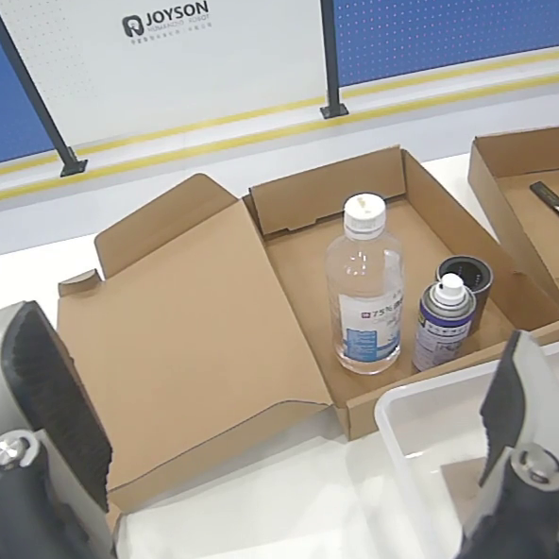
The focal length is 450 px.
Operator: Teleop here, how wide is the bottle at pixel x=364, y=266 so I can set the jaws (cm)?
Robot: 6.0 cm
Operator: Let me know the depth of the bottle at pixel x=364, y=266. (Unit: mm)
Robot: 351 mm
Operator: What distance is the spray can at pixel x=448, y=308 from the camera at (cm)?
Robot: 36.3 cm
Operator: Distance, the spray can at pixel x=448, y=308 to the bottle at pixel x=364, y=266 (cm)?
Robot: 7.8 cm
